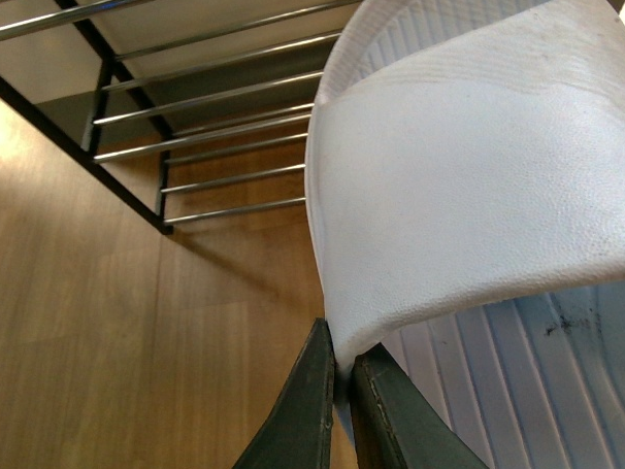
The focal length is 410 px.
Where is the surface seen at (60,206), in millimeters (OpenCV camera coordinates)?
(-489, -54, 787)

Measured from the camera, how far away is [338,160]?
101mm

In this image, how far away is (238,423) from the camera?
55.5 centimetres

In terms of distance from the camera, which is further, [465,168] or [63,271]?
[63,271]

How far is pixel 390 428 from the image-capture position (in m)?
0.065

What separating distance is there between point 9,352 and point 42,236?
212mm

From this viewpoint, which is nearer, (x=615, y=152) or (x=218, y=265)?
(x=615, y=152)

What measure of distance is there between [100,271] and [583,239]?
756 mm

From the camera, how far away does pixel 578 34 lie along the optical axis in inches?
3.44

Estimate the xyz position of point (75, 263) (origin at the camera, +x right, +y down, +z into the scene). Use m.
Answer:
(-0.417, 0.051, 0.715)

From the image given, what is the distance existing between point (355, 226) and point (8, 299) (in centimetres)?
82.9

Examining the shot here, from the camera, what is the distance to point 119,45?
0.525 meters

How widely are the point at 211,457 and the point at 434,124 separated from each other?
1.909ft

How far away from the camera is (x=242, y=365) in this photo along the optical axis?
0.587 metres

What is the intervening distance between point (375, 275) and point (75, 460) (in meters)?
0.687

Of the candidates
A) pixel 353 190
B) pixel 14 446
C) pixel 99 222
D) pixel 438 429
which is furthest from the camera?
pixel 99 222

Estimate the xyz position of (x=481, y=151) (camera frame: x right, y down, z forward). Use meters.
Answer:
(0.032, -0.016, 0.079)

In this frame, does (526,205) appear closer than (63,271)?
Yes

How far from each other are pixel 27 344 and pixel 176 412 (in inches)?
11.72

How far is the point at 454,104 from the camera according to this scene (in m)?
0.087

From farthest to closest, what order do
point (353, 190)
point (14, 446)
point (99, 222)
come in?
1. point (99, 222)
2. point (14, 446)
3. point (353, 190)

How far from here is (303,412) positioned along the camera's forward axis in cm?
6.7

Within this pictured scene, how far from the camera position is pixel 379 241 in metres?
0.082
